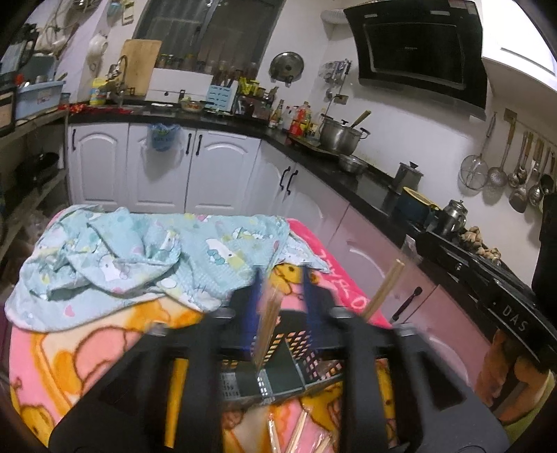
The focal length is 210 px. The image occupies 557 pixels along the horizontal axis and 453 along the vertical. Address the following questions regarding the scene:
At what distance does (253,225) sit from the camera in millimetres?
622

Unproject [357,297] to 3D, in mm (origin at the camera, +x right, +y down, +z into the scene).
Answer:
(195, 186, 478)

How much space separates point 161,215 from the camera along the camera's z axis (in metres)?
0.518

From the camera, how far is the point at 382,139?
1.146 m

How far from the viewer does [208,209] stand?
1432 mm

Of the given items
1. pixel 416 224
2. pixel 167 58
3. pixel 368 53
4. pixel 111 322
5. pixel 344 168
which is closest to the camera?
pixel 111 322

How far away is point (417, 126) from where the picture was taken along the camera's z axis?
92.4cm

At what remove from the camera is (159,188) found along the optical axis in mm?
1197

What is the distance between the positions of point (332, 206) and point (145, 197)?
3.723 feet

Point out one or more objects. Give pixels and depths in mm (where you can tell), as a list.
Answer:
- crumpled light-blue cloth [139,258]: 318 mm
- perforated metal utensil basket [296,343]: 257 mm
- black counter [366,181]
- pink cartoon blanket [70,348]

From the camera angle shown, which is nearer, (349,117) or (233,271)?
(233,271)

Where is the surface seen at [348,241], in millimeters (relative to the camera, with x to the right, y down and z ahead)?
(237, 67, 689)

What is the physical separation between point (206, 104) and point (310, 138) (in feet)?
2.726

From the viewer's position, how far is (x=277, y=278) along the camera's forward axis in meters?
0.474

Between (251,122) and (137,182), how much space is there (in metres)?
0.926

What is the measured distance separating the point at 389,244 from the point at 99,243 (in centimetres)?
71.3

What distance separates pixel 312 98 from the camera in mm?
1707

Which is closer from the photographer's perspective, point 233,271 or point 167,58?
point 233,271
